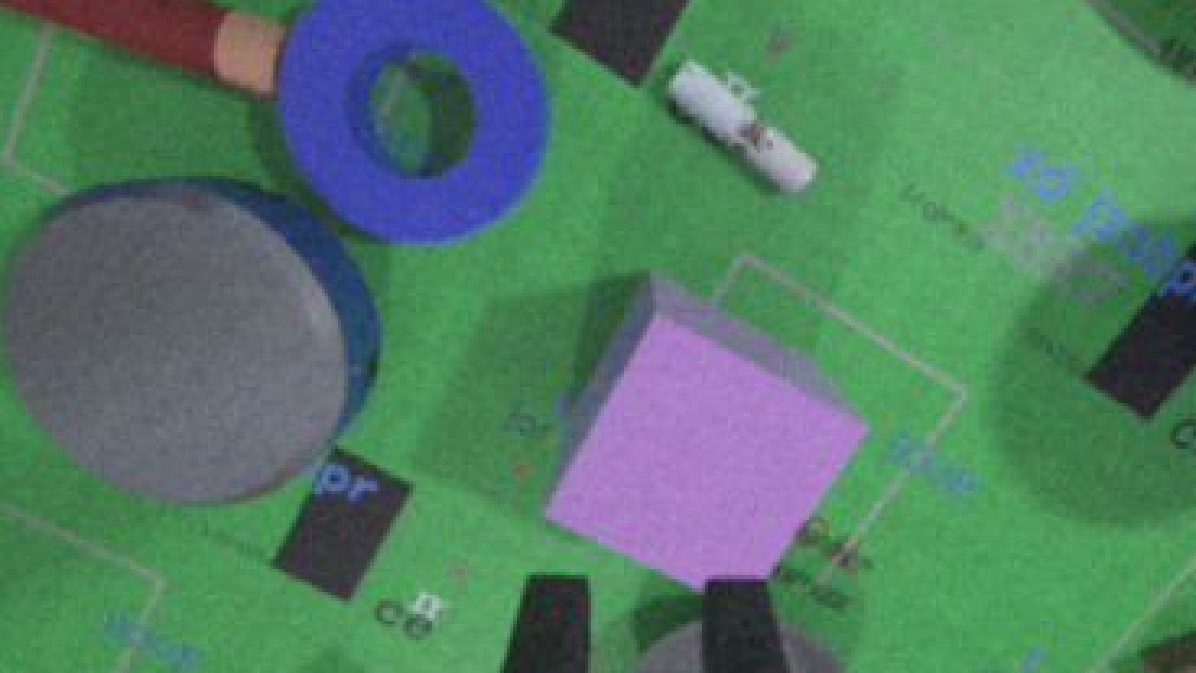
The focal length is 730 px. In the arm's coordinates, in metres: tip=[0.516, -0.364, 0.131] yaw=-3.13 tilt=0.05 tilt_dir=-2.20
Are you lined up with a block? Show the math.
Block: pixel (700, 440)
Spot straight below the gripper: (640, 416)
Error right in the image ≈ 0.014 m
Error up in the image ≈ -0.006 m
Image right, in the arm's axes = (cos(yaw), sin(yaw)) = (cos(-3.13), sin(-3.13)) = (-1.000, -0.012)
Image up, in the arm's axes = (-sin(yaw), cos(yaw)) = (0.012, -1.000)
Move = error right × image right + error up × image up = 0.014 × (-1.000, -0.012) + (-0.006) × (0.012, -1.000) = (-0.014, 0.006) m
New position = tip + move = (0.516, -0.364) + (-0.014, 0.006) = (0.502, -0.358) m
Distance to move = √((-0.014)² + 0.006²) = 0.015 m
Lined up (within 0.02 m)? 0.015 < 0.02, so yes
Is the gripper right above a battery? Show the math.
Battery: pixel (742, 128)
Spot straight below the gripper: (640, 416)
Error right in the image ≈ 0.027 m
Error up in the image ≈ 0.063 m
Image right, in the arm's axes = (cos(yaw), sin(yaw)) = (cos(-3.13), sin(-3.13)) = (-1.000, -0.012)
Image up, in the arm's axes = (-sin(yaw), cos(yaw)) = (0.012, -1.000)
Move = error right × image right + error up × image up = 0.027 × (-1.000, -0.012) + 0.063 × (0.012, -1.000) = (-0.026, -0.063) m
New position = tip + move = (0.516, -0.364) + (-0.026, -0.063) = (0.490, -0.427) m
Distance to move = √((-0.026)² + (-0.063)²) = 0.068 m
Lined up (within 0.02 m)? 0.068 ≥ 0.02, so no
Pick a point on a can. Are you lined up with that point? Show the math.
Can: pixel (186, 336)
Spot straight below the gripper: (640, 416)
Error right in the image ≈ -0.110 m
Error up in the image ≈ 0.012 m
Image right, in the arm's axes = (cos(yaw), sin(yaw)) = (cos(-3.13), sin(-3.13)) = (-1.000, -0.012)
Image up, in the arm's axes = (-sin(yaw), cos(yaw)) = (0.012, -1.000)
Move = error right × image right + error up × image up = -0.110 × (-1.000, -0.012) + 0.012 × (0.012, -1.000) = (0.110, -0.011) m
New position = tip + move = (0.516, -0.364) + (0.110, -0.011) = (0.626, -0.375) m
Distance to move = √(0.110² + (-0.011)²) = 0.111 m
Lined up (within 0.02 m)? 0.111 ≥ 0.02, so no
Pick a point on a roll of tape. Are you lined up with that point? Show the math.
Roll of tape: pixel (349, 73)
Spot straight below the gripper: (640, 416)
Error right in the image ≈ -0.070 m
Error up in the image ≈ 0.074 m
Image right, in the arm's axes = (cos(yaw), sin(yaw)) = (cos(-3.13), sin(-3.13)) = (-1.000, -0.012)
Image up, in the arm's axes = (-sin(yaw), cos(yaw)) = (0.012, -1.000)
Move = error right × image right + error up × image up = -0.070 × (-1.000, -0.012) + 0.074 × (0.012, -1.000) = (0.071, -0.073) m
New position = tip + move = (0.516, -0.364) + (0.071, -0.073) = (0.587, -0.437) m
Distance to move = √(0.071² + (-0.073)²) = 0.102 m
Lined up (within 0.02 m)? 0.102 ≥ 0.02, so no
